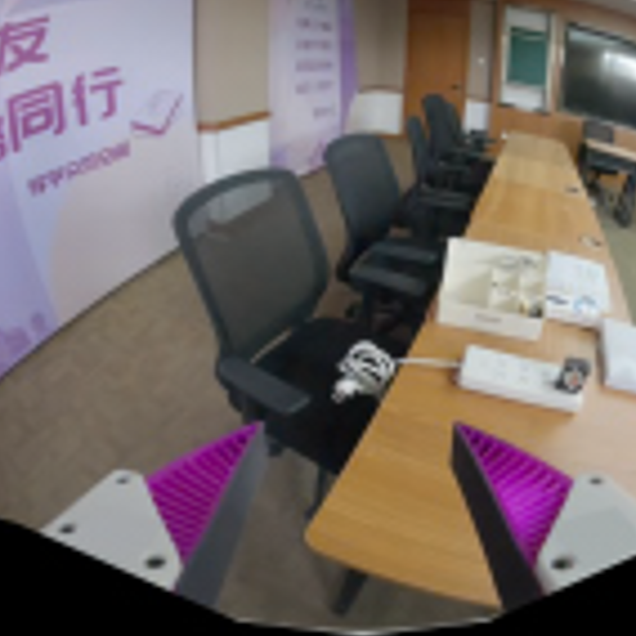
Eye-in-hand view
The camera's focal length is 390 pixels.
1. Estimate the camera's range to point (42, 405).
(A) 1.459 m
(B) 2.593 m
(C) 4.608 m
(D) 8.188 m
A
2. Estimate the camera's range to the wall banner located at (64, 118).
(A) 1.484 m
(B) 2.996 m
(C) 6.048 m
A
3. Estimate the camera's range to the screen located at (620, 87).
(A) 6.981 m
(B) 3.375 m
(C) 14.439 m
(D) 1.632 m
B
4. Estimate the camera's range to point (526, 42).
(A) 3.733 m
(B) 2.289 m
A
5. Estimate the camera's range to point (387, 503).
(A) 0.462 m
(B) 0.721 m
A
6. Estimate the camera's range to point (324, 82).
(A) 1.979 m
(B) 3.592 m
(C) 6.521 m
B
